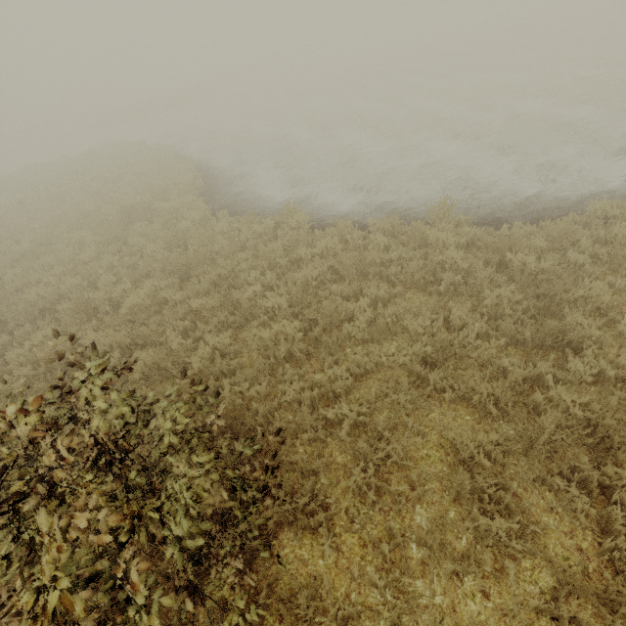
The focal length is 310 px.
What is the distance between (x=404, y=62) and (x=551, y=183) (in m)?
31.7

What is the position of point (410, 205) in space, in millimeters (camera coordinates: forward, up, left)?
(8844, 3026, -2750)

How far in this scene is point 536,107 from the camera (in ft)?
42.5

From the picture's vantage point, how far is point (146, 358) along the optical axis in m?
5.49

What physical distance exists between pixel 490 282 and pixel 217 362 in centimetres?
511

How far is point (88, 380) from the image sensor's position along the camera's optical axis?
8.43ft

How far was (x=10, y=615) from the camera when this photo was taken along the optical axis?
216cm

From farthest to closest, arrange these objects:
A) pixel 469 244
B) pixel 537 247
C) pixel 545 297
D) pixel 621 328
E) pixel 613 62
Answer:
pixel 613 62 > pixel 469 244 > pixel 537 247 > pixel 545 297 > pixel 621 328

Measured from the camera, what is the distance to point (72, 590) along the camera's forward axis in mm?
1931

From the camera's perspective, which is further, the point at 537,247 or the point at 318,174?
the point at 318,174

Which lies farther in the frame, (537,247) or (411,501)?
(537,247)

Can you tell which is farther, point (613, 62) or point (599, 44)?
point (599, 44)

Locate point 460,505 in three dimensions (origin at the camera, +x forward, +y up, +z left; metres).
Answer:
(3.49, -2.15, -1.64)

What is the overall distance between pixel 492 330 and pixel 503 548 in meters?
3.11

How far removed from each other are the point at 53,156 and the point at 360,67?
1329 inches

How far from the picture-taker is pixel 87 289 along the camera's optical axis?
27.8ft

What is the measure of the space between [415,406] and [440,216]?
4930 millimetres

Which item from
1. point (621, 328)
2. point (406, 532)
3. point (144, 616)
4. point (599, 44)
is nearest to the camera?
point (144, 616)

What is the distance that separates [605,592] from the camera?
105 inches

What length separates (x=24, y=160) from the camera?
34.0m

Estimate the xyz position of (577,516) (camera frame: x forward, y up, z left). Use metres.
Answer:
(3.03, -1.98, -2.56)
